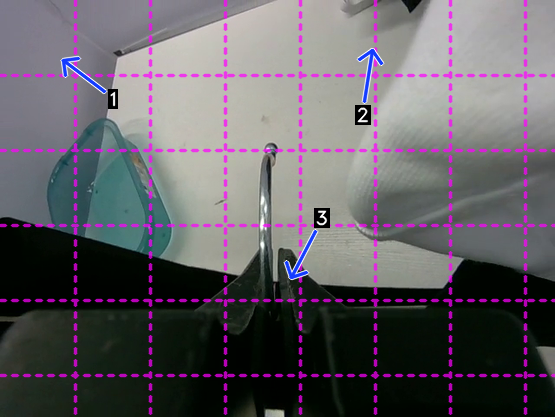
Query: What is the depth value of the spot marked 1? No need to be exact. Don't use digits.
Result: eighty-four centimetres
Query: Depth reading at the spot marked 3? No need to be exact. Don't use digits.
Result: ten centimetres
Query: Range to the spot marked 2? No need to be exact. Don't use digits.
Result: fifty-five centimetres
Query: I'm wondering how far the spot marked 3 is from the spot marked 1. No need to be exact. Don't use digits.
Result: ninety-nine centimetres
